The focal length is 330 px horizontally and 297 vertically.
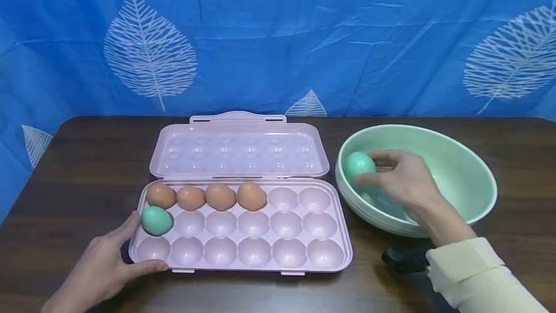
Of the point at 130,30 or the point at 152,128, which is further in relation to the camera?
the point at 152,128

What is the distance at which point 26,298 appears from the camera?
0.40 meters

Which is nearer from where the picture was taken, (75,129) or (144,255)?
(144,255)

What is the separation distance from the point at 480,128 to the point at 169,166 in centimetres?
61.0

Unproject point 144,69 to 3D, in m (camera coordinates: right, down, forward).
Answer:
(-0.240, -0.177, 0.572)

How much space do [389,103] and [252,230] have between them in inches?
15.93

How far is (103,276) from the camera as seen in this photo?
35.6 cm

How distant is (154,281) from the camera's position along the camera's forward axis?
17.72 inches

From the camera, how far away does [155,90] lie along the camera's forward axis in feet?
2.03

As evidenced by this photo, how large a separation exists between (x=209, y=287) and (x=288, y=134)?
0.34 meters

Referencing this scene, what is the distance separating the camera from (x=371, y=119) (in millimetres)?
747

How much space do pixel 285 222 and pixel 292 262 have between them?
6.7 cm

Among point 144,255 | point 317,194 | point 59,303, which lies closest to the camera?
point 59,303

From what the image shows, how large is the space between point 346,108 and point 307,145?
0.13 meters

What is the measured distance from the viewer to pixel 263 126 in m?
0.67

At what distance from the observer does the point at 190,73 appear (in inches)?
23.63

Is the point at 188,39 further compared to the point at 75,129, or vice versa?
the point at 75,129

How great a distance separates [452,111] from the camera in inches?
28.89

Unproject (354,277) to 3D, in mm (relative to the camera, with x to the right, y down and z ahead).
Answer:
(103, 186, 494)

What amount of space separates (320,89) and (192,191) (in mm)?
334

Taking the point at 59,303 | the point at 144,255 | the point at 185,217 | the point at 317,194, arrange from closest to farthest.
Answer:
the point at 59,303, the point at 144,255, the point at 185,217, the point at 317,194

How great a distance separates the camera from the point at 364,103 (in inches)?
27.60

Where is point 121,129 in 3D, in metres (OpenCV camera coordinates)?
(-0.329, -0.063, 0.661)
